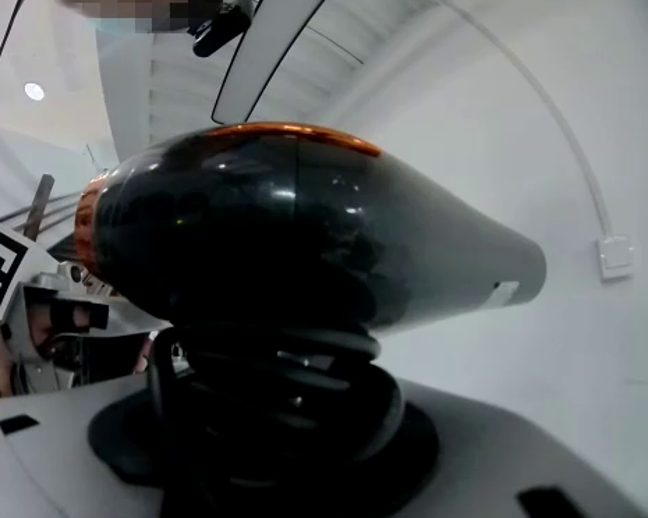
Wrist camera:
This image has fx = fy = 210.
- Point (374, 93) is how far from the camera (cm)? Format: JSON
- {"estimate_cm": 85}
- how far away is point (436, 120) from the camera in this shot
I need it in cm. Format: JSON
- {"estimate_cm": 63}
- How much further from the lens than point (436, 137) is point (368, 117) (cm)? Format: JSON
- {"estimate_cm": 24}
- Tell me the distance from the viewpoint to point (204, 81). I need it in cm. Format: JSON
- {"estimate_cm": 89}
